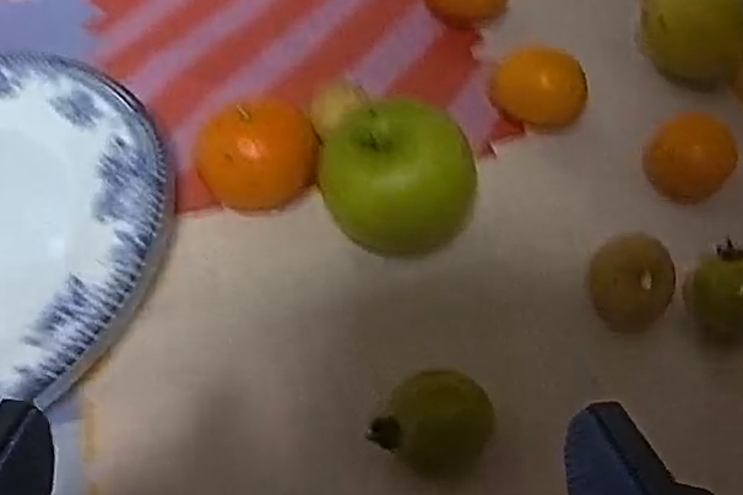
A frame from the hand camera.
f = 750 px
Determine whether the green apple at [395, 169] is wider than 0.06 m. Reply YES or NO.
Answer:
NO.
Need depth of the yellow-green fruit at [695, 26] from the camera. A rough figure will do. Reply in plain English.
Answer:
I'd say 0.28 m.
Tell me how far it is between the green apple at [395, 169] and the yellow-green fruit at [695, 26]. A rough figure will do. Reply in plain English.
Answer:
About 0.16 m, straight-line.
